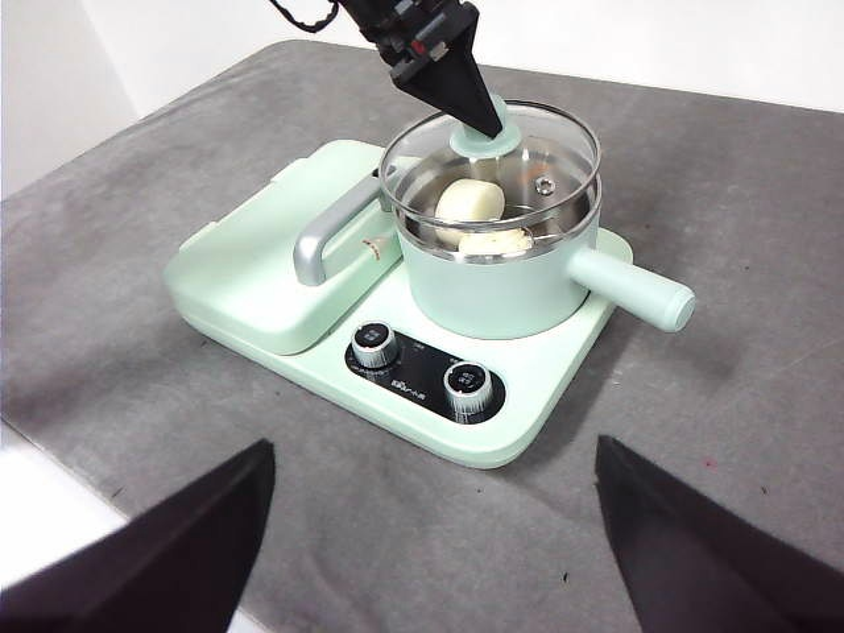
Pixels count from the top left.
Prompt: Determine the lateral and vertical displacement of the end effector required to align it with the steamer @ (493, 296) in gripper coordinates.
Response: You'd move 1.7in right and 2.7in down.

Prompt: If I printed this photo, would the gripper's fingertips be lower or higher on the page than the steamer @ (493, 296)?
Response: In the photo, the gripper's fingertips appear lower than the steamer @ (493, 296).

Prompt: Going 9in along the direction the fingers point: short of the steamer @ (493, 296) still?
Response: Yep

